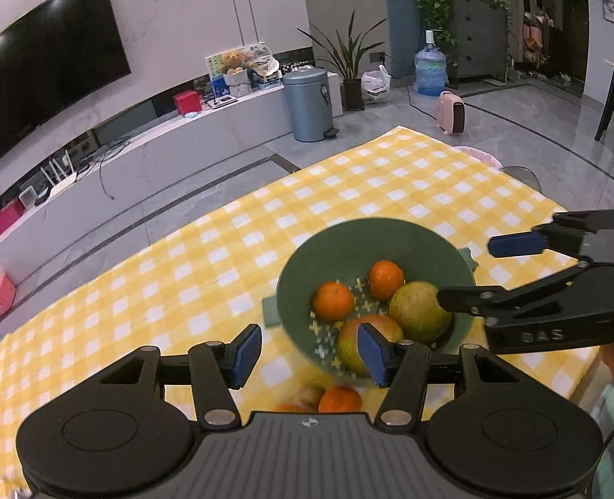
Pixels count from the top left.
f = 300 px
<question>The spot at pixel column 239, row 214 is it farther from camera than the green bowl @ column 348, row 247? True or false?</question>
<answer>true</answer>
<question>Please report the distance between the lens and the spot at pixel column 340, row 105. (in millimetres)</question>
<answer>1866</answer>
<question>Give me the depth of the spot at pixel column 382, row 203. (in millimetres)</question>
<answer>496</answer>
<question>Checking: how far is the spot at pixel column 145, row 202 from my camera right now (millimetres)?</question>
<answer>1501</answer>
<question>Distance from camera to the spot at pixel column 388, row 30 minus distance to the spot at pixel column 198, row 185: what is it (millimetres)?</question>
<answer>404</answer>
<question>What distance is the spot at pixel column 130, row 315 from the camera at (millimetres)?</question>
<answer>399</answer>
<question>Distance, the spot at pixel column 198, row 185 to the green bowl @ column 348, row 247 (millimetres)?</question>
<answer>1362</answer>
